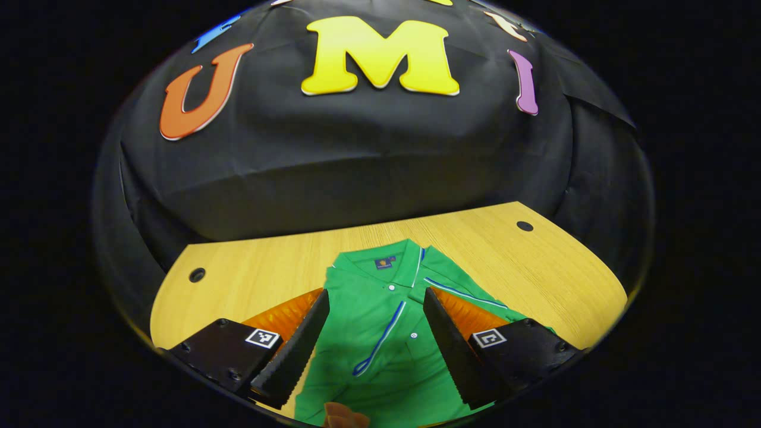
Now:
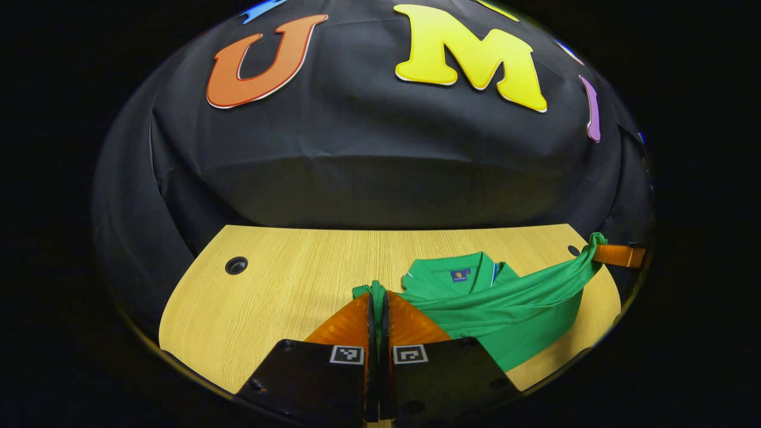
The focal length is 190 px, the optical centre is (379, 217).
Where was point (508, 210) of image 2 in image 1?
[437, 196]
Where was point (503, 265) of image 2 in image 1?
[429, 249]
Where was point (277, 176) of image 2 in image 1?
[221, 195]
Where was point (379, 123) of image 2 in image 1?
[291, 137]
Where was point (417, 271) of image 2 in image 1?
[340, 263]
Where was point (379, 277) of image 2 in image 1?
[308, 272]
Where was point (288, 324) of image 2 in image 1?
[235, 316]
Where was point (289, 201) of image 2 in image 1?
[234, 216]
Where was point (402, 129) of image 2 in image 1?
[311, 138]
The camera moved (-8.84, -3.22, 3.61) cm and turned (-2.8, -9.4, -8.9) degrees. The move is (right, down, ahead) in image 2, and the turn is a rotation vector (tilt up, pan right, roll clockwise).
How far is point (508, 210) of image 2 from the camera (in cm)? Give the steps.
Same point in image 1: (437, 196)
Lens distortion: too large to triangulate
Depth ≈ 39.2 cm
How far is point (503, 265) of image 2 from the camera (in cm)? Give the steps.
Same point in image 1: (429, 249)
Lens distortion: too large to triangulate
Depth ≈ 28.2 cm
